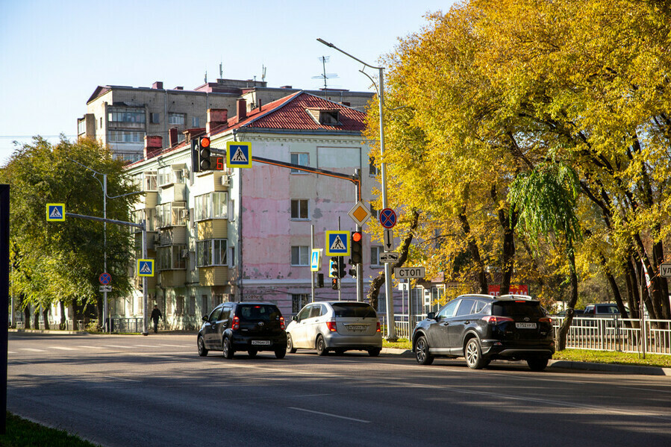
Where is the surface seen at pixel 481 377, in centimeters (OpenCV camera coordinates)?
(302, 318, 1775)

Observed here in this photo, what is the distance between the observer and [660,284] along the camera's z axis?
1141 inches

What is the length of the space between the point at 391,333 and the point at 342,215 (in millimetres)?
29162

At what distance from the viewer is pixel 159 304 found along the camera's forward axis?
224ft

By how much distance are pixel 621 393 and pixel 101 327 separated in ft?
170

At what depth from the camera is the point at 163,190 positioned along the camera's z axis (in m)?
67.5

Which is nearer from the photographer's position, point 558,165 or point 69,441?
point 69,441

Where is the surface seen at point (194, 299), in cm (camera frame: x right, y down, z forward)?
(-1018, 549, 6200)

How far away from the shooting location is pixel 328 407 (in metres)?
12.8

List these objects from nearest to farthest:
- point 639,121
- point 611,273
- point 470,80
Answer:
point 639,121
point 470,80
point 611,273

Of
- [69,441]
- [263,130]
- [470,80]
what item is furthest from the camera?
[263,130]

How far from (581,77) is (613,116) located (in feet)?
5.55

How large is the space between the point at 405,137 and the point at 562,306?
2664cm

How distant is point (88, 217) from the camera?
44.4m

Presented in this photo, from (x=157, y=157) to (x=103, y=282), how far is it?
54.3 ft

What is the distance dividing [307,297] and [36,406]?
146 feet

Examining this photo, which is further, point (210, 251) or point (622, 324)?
point (210, 251)

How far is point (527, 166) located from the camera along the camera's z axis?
28.1 m

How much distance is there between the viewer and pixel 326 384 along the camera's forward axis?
16186 millimetres

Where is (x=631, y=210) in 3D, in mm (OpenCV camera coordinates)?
(8427, -383, 24497)

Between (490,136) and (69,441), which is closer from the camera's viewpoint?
(69,441)

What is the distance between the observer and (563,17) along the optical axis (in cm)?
2422

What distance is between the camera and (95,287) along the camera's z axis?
2372 inches
